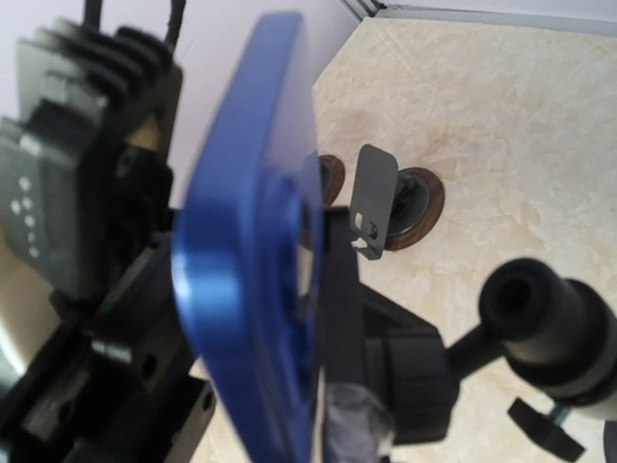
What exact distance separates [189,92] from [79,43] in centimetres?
66.4

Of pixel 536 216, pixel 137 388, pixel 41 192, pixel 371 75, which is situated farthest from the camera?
pixel 371 75

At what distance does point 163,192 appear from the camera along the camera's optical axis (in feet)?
0.375

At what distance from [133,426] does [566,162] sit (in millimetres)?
392

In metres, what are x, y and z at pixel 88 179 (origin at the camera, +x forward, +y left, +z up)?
(0.071, 0.033, 0.008)

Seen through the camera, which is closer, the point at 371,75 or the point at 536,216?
the point at 536,216

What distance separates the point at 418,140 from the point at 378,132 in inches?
2.70

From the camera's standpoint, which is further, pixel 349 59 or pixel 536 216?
pixel 349 59

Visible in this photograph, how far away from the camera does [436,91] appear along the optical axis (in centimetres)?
54.2

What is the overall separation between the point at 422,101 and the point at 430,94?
0.013 meters

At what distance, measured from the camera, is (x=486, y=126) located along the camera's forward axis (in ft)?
1.529

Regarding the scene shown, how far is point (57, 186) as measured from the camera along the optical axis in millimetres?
66

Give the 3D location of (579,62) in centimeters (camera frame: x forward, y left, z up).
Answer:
(41.9, -26.3, 16.2)

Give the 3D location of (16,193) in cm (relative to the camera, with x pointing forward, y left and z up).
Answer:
(7.0, 4.5, 0.6)

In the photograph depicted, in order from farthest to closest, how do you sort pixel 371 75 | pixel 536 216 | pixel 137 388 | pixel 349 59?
pixel 349 59 → pixel 371 75 → pixel 536 216 → pixel 137 388

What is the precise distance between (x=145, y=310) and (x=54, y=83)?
0.242ft

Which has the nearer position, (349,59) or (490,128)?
(490,128)

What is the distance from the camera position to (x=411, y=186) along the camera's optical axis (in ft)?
1.554

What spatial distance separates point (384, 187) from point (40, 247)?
15.30 inches

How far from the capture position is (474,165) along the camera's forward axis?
45.4 centimetres

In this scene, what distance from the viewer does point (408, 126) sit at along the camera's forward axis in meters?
0.547

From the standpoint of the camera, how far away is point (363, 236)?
484 millimetres

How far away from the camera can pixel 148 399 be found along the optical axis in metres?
0.125
